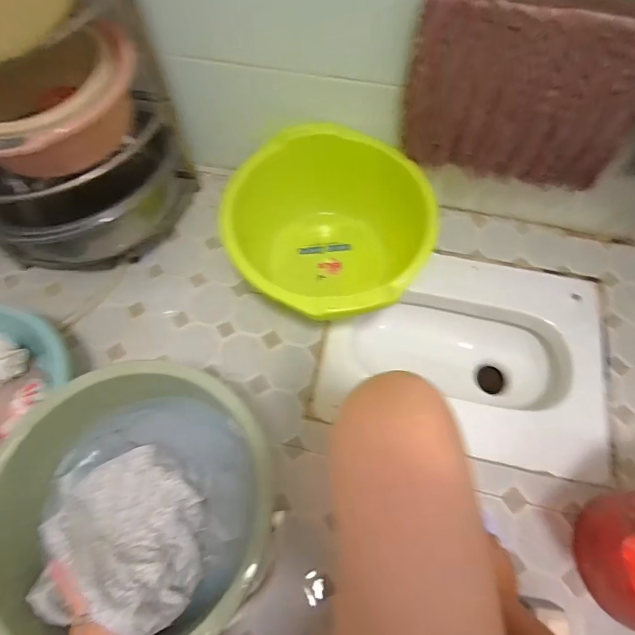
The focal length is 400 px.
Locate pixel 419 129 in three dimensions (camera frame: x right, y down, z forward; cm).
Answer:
(17.9, -33.1, 70.6)

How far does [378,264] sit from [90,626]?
0.729m

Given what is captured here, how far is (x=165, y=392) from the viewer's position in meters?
0.573

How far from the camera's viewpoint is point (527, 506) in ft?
2.265

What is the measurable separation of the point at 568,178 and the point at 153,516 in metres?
0.883

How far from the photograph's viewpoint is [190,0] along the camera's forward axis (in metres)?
0.690

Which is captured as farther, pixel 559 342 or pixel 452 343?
pixel 452 343

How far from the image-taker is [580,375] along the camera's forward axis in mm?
782

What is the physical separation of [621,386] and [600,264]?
267 millimetres

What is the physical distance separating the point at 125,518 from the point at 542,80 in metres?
0.806

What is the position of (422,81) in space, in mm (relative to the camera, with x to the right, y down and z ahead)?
(167, -377, 641)

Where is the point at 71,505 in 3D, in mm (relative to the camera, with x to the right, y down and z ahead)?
(-270, 206, 441)

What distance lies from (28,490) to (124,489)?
0.111 m

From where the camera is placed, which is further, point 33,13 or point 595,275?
point 595,275

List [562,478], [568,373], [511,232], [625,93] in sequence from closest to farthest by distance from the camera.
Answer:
[625,93] < [562,478] < [568,373] < [511,232]

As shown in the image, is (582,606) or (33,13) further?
(582,606)

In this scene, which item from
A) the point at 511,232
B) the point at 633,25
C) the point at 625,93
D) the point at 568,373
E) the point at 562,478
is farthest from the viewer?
the point at 511,232

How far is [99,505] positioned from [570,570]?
2.328ft

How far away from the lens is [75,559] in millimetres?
406

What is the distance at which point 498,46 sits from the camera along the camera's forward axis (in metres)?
0.558

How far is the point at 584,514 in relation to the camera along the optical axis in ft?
2.099

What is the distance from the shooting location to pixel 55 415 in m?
0.490

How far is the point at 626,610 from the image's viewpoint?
575 mm
